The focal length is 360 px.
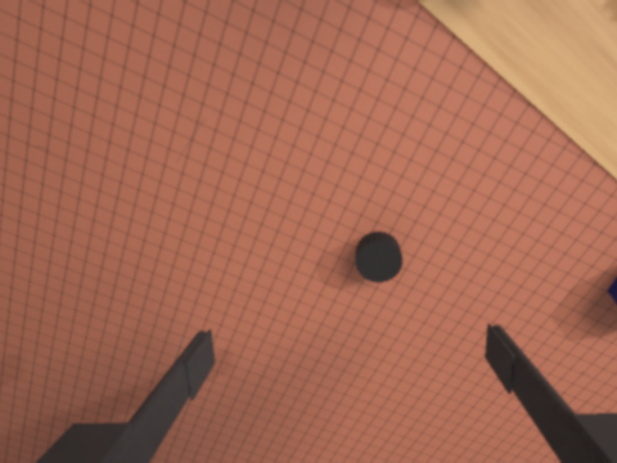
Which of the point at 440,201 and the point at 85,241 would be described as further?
the point at 85,241

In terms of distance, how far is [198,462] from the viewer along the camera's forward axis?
0.965ft

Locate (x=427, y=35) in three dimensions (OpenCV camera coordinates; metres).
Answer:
(0.054, -0.089, 0.160)

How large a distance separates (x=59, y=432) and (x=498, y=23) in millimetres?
388

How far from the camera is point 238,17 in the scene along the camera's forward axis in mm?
167

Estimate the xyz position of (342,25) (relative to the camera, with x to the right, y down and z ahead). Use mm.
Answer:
(16, -93, 163)

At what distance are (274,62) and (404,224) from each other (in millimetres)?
104

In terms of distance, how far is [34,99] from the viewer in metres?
0.19

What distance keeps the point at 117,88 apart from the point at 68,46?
0.084 ft

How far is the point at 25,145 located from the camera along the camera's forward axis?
0.20 m

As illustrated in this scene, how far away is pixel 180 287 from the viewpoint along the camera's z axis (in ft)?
0.75

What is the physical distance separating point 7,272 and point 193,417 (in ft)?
0.49

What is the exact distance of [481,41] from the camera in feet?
0.52

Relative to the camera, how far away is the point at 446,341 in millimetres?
225

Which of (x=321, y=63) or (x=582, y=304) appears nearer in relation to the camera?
(x=321, y=63)

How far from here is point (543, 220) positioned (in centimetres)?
18.7
